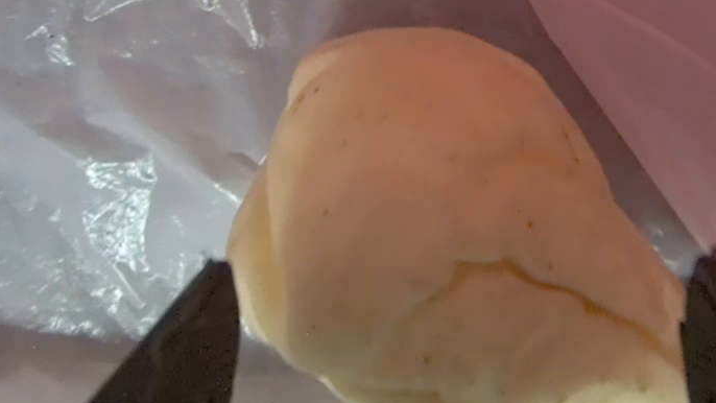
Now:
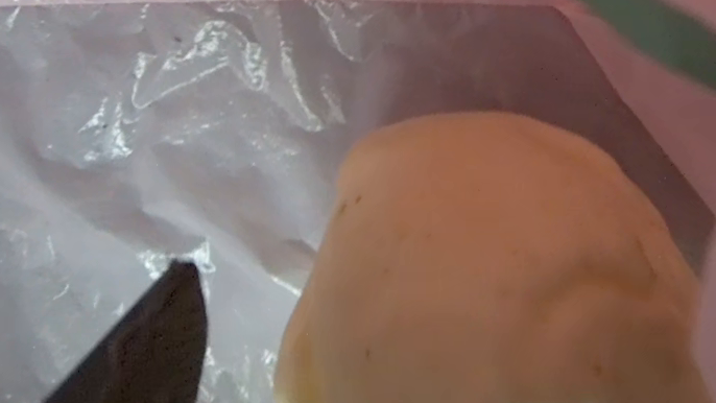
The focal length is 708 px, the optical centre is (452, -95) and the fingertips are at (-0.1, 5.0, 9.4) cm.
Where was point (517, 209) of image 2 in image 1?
[464, 96]
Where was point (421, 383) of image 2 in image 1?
[370, 240]
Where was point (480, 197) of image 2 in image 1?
[427, 89]
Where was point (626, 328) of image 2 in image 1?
[553, 197]
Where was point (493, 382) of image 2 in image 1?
[440, 230]
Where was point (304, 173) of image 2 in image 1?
[249, 91]
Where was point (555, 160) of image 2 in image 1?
[496, 66]
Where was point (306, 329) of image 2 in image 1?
[262, 200]
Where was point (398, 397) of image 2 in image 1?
[353, 246]
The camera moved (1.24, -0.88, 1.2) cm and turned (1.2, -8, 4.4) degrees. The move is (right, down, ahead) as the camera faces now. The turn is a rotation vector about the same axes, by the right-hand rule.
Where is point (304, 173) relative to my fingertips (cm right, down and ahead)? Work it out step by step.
Same point in image 1: (249, 91)
Lens distortion: small
Corrected for the turn = (249, 91) rotated by (-1.2, 8, -4.4) degrees = (366, 112)
Shift in x = 366 - 304 = 62 px
Pixels from centre = 366 - 452 = -86 px
Depth = (focal length · move right - pixels from centre · move ahead) / shift = (708 · 1.24 - (-86) · 1.2) / 62 = (877.92 - (-103.2)) / 62 = 981.12 / 62 = 15.8 cm
Right of the camera ≈ -3.3 cm
Down from the camera ≈ 5.6 cm
Offset = (right, down, depth) - fingertips = (-3.3, 5.6, 15.8) - (-0.1, 5.0, 9.4) = (-3.2, 0.6, 6.4) cm
Between the fingers? no
